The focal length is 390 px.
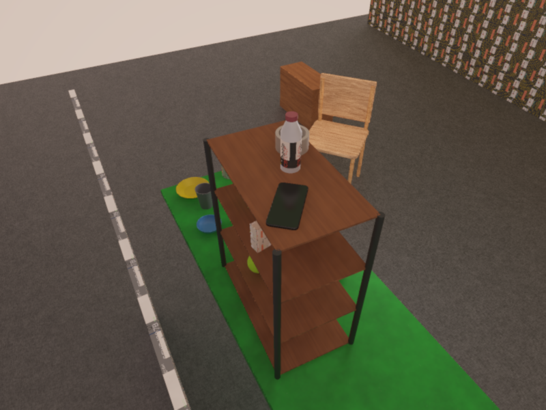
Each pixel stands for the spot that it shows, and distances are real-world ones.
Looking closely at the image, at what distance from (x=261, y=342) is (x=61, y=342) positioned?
157.2cm

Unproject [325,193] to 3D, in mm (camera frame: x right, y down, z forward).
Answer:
(130, -29, 971)

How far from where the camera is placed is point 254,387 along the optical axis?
2069mm

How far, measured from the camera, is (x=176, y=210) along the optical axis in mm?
1776

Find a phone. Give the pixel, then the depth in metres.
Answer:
[287,206], 0.922 metres

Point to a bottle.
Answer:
(291, 143)

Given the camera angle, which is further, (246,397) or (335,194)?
(246,397)

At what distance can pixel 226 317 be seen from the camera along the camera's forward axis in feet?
4.477

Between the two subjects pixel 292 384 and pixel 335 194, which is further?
pixel 292 384

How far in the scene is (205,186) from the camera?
5.808 feet

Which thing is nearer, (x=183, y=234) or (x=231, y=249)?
(x=231, y=249)

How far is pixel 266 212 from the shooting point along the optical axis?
3.021 ft

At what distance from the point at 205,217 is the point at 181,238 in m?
1.243

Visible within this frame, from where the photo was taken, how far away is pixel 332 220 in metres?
0.898

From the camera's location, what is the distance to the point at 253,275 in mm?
1257

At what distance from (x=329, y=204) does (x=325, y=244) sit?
19.4 cm

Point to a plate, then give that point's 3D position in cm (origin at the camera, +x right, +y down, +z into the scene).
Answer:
[189, 186], at (-40.3, -8.7, 189.6)

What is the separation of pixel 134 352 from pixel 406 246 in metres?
1.899

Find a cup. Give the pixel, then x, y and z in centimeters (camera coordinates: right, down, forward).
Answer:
(205, 197), at (-29.4, -3.1, 172.3)

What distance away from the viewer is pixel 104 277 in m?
2.614

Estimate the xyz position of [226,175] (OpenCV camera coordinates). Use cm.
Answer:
(-22.9, -14.5, 192.4)
